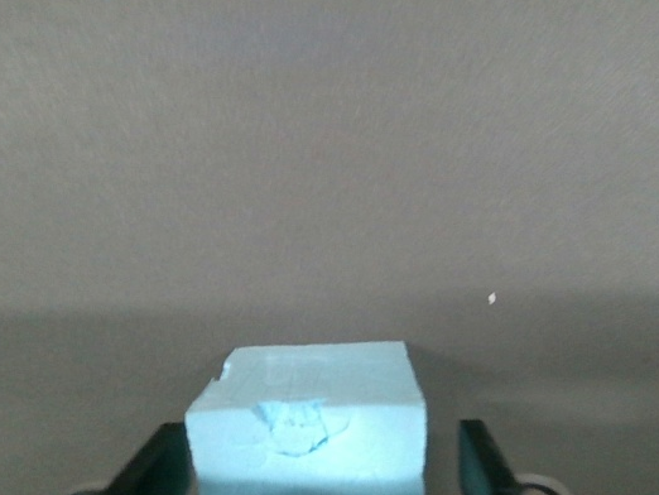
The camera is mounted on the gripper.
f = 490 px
farthest of the spot at pixel (369, 342) and the blue block at (309, 436)	the spot at pixel (369, 342)
range the blue block at (309, 436) to the spot at pixel (306, 77)	118 mm
the spot at pixel (490, 363) distance to camera	179 mm
